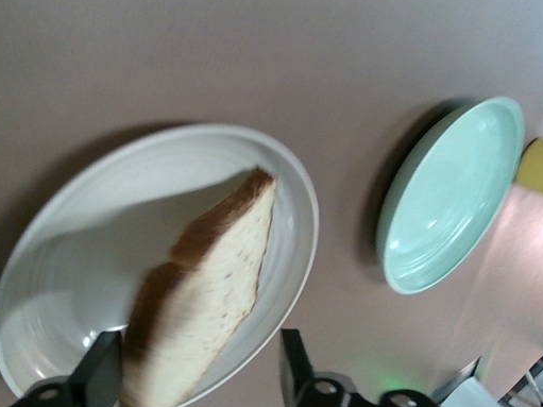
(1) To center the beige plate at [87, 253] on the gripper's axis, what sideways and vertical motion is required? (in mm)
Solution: left: 62 millimeters; up: 27 millimeters
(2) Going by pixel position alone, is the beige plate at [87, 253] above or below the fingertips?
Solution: above
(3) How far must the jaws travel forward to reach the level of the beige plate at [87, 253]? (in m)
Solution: approximately 0.052 meters
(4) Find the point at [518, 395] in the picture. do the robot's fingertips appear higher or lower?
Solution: higher
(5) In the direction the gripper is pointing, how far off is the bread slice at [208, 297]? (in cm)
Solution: approximately 0.8 centimeters
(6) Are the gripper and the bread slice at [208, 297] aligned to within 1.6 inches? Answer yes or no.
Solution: yes
